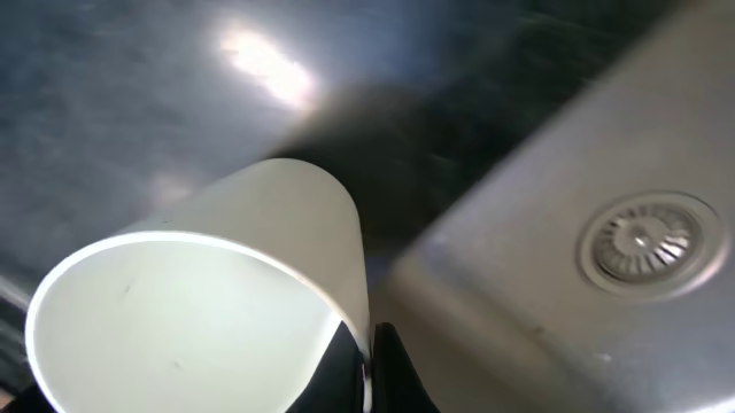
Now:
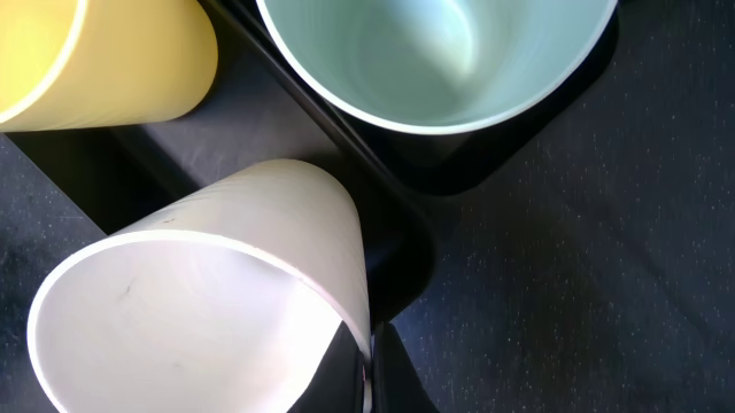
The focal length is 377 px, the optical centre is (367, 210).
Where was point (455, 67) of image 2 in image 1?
out of view
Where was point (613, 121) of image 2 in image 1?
out of view
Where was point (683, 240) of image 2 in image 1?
out of view
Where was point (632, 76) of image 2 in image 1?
out of view
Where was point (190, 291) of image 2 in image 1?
moved
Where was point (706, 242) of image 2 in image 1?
out of view
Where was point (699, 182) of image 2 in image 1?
out of view
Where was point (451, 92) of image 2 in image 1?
out of view
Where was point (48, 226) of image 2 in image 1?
out of view
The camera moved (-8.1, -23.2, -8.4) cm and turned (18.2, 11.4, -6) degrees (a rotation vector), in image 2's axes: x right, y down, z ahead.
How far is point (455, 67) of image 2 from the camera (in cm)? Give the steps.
Match in image 1: out of view, so can't triangulate
Depth ≈ 15.3 cm
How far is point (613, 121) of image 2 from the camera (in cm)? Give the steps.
Match in image 1: out of view, so can't triangulate
Depth ≈ 15.4 cm
